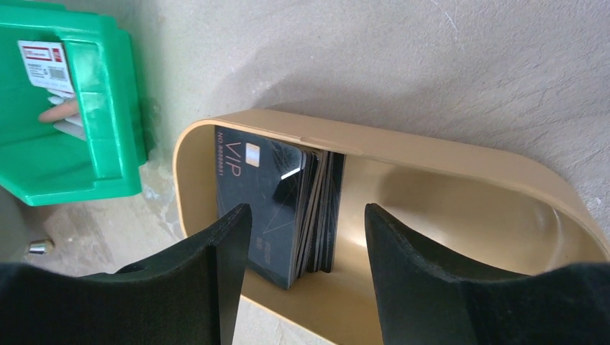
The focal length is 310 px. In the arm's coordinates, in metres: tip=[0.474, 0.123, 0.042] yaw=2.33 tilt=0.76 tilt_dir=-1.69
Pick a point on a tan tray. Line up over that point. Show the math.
Tan tray: pixel (475, 195)
Where the gripper would land: (310, 207)
Error right in the picture ≈ 0.068 m
Error up in the picture ≈ 0.012 m
Picture right, in the arm's axes = (cos(yaw), sin(yaw)) = (cos(2.33), sin(2.33)) = (-0.688, 0.725)
Picture up, in the arm's axes = (-sin(yaw), cos(yaw)) = (-0.725, -0.688)
Move = error right × picture right + error up × picture up = 0.068 × (-0.688, 0.725) + 0.012 × (-0.725, -0.688) = (-0.055, 0.041) m
New position = tip + move = (0.474, 0.123) + (-0.055, 0.041) = (0.419, 0.164) m
Distance to move = √((-0.055)² + 0.041²) = 0.069 m
Lined up already (within 0.02 m)? 0.069 ≥ 0.02, so no
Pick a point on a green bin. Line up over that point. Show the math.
Green bin: pixel (57, 168)
Where the gripper would land: (310, 207)
Error right in the picture ≈ -0.209 m
Error up in the picture ≈ -0.006 m (measured in the arm's xy plane; from this camera angle, the point appears above the landing spot)
Picture right, in the arm's axes = (cos(yaw), sin(yaw)) = (cos(2.33), sin(2.33)) = (-0.688, 0.725)
Picture up, in the arm's axes = (-sin(yaw), cos(yaw)) = (-0.725, -0.688)
Move = error right × picture right + error up × picture up = -0.209 × (-0.688, 0.725) + (-0.006) × (-0.725, -0.688) = (0.148, -0.147) m
New position = tip + move = (0.474, 0.123) + (0.148, -0.147) = (0.622, -0.024) m
Distance to move = √(0.148² + (-0.147)²) = 0.209 m
Lined up already (within 0.02 m)? 0.209 ≥ 0.02, so no
